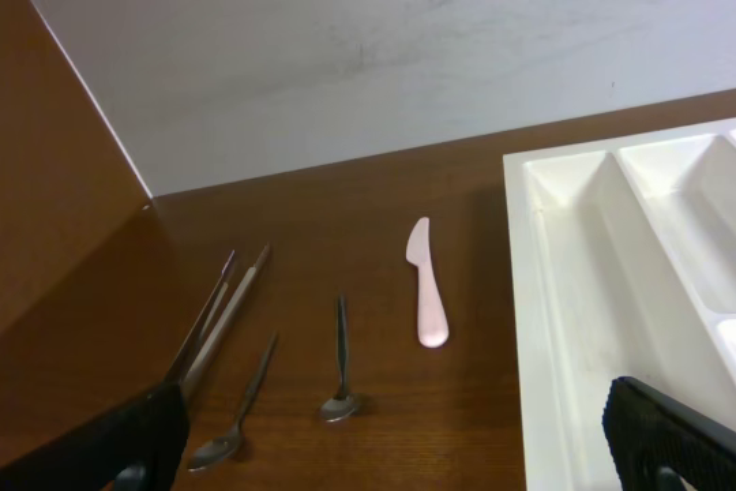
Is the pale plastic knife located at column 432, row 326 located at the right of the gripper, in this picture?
Yep.
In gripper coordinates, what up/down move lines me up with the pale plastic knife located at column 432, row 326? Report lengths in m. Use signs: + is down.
0.121
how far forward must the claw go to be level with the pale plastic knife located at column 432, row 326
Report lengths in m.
0.192
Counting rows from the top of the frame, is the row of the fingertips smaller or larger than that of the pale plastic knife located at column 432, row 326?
Larger.
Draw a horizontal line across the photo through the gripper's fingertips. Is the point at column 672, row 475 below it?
Yep.
